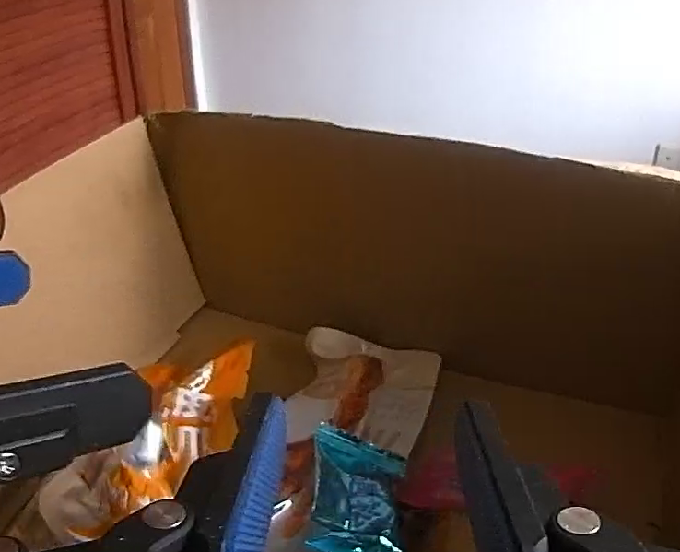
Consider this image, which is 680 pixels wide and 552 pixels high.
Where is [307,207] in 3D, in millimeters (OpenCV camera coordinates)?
(-16, -33, 274)

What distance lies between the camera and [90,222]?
0.853ft

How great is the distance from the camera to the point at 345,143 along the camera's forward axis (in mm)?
248

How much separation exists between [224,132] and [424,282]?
123mm

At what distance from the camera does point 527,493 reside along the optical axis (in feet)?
0.278

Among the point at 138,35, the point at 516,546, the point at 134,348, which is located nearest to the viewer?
the point at 516,546

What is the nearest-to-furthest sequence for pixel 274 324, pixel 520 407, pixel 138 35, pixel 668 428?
pixel 668 428 < pixel 520 407 < pixel 274 324 < pixel 138 35

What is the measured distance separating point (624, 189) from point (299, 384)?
7.11 inches

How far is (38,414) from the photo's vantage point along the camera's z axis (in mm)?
97

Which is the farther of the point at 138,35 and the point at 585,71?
the point at 585,71

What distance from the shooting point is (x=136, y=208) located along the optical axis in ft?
0.944

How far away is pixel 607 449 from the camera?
0.776ft

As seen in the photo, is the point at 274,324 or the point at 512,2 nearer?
the point at 274,324

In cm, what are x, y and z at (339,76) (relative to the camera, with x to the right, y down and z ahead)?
(-0.6, -72.3, 197.4)

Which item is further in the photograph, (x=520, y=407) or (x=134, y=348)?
(x=134, y=348)

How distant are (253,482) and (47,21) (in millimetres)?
1083

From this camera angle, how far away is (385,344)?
29.7 cm

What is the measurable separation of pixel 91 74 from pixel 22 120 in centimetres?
20.1

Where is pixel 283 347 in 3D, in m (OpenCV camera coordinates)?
(-0.031, 0.040, 0.312)

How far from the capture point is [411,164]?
0.239 m

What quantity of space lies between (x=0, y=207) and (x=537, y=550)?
0.237 meters

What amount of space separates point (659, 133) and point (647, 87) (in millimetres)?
166

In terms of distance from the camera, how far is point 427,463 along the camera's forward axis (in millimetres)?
234
